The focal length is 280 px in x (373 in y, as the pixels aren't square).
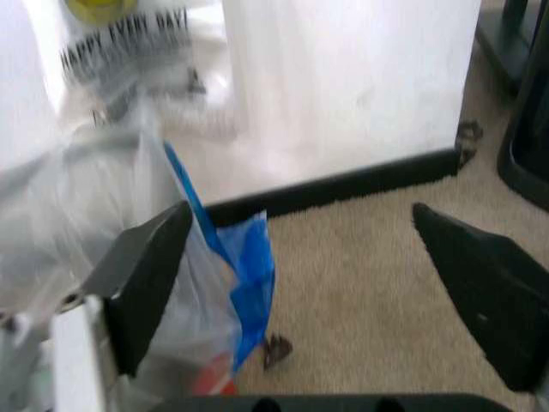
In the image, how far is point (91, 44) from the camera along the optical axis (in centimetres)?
34.9

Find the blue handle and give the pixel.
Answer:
(249, 287)

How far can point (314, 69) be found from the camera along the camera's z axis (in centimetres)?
44.5

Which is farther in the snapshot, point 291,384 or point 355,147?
point 355,147

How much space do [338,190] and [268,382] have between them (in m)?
0.292

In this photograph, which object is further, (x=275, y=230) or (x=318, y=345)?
(x=275, y=230)

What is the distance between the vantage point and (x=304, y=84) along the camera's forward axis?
454 millimetres

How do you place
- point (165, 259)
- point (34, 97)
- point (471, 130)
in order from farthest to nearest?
point (471, 130), point (34, 97), point (165, 259)

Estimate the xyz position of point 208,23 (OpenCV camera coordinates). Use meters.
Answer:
(-0.080, -0.173, 0.346)

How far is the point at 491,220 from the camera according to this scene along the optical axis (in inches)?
18.33

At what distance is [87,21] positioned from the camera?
0.342 metres

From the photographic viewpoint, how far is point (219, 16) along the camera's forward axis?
0.342 metres

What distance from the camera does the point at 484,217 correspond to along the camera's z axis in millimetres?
472

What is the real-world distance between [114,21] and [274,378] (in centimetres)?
41.8

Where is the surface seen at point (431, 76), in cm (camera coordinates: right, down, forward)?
(26.5, -16.5, 46.1)

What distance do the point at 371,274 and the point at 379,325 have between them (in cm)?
7.2

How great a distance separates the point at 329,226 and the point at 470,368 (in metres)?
0.262

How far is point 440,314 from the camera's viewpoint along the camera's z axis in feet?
1.260
